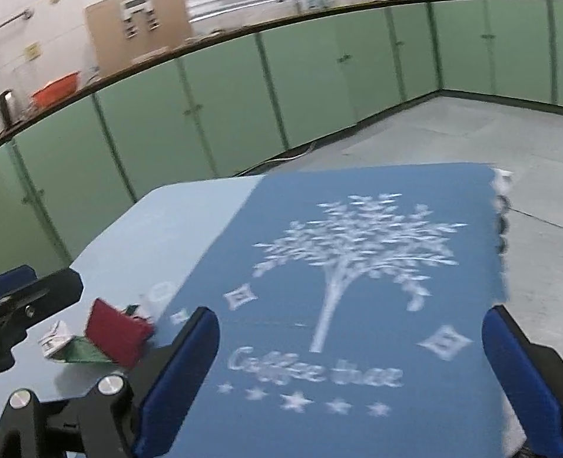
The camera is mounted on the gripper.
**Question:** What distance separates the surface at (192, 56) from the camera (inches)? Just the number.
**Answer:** 61.5

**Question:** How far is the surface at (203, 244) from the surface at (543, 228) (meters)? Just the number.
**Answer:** 1.058

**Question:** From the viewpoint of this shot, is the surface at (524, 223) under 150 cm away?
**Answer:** yes

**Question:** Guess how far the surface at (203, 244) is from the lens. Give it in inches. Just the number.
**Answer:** 17.3

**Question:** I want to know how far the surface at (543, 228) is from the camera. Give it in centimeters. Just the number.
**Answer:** 93.9

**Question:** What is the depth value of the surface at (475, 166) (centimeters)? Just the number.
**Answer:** 40.9

